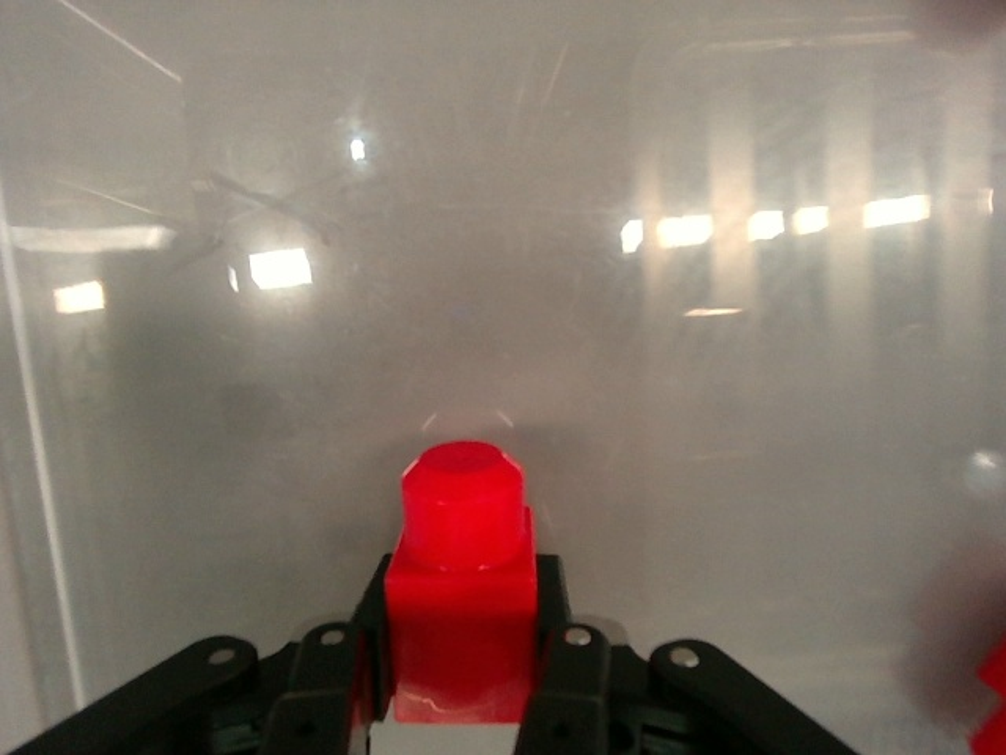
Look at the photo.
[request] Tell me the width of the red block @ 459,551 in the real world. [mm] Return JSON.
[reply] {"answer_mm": 31}
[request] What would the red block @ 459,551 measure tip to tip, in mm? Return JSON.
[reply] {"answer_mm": 60}
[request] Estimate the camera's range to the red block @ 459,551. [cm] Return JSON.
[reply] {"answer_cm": 12.6}
